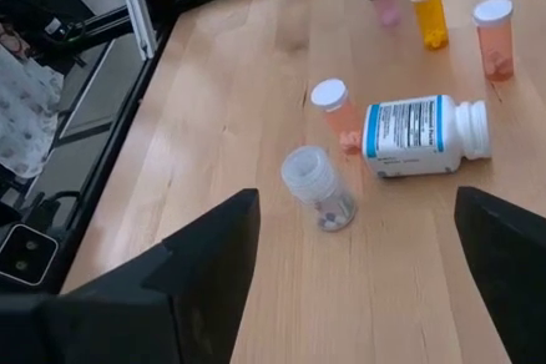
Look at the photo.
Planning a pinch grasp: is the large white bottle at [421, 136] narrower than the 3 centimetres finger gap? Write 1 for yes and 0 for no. 0
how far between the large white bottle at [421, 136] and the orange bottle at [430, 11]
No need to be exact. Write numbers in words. thirteen centimetres
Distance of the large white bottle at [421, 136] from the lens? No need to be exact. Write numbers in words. twenty-seven centimetres
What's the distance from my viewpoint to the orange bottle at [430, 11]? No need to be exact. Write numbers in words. thirty-four centimetres
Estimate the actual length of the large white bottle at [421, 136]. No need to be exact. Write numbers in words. eight centimetres
